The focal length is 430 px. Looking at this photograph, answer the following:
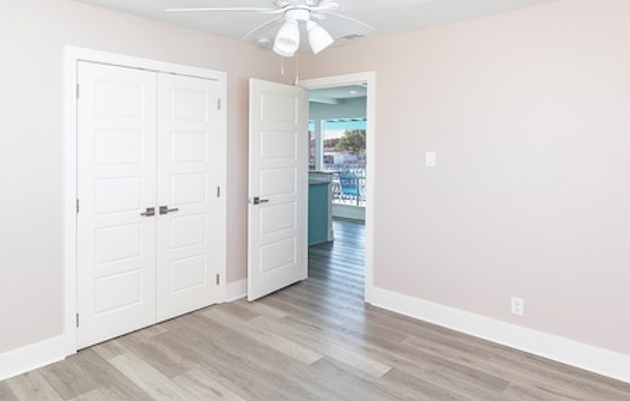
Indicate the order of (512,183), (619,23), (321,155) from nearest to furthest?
(619,23), (512,183), (321,155)

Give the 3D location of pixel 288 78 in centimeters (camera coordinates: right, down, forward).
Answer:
(-28, -129, 440)

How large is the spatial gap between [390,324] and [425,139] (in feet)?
5.06

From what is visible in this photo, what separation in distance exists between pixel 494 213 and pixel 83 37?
3.23m

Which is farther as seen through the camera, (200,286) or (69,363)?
(200,286)

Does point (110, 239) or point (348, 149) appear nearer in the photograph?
point (110, 239)

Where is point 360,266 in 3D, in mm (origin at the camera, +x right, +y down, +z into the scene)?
(526, 777, 5291)

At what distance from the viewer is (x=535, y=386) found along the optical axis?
9.16 ft

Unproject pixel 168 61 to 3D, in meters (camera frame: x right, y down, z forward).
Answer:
(-1.18, -1.12, 3.26)

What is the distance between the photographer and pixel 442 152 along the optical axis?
357 cm

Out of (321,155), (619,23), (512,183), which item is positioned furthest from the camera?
(321,155)

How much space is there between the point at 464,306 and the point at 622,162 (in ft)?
4.87

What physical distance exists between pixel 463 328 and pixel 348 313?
0.91 meters

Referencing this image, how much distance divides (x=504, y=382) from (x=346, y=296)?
167 cm

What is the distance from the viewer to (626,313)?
291cm

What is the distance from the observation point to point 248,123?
13.0 feet

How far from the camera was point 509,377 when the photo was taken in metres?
2.88

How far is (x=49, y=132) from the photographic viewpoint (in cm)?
265

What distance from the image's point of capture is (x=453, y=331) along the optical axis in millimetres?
3574

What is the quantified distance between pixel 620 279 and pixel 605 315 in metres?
0.26

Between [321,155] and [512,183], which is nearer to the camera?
[512,183]

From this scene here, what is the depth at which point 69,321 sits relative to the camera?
9.42ft

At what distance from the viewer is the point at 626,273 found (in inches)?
114
